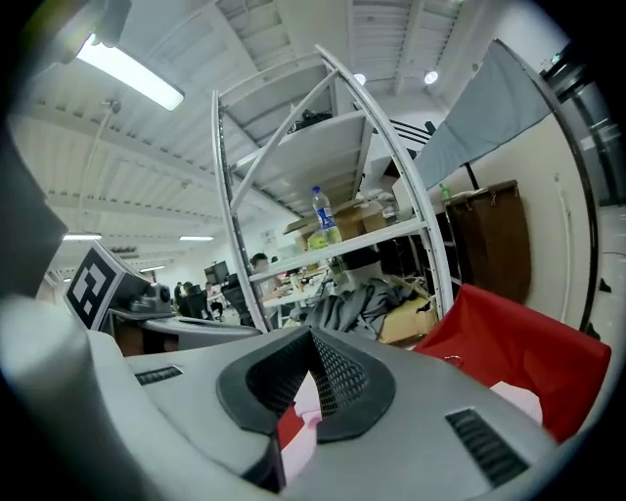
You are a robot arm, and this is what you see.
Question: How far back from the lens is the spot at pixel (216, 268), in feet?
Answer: 15.5

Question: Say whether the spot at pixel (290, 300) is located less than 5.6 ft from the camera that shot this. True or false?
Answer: True

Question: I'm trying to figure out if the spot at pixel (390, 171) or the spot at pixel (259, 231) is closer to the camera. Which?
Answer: spot at pixel (390, 171)

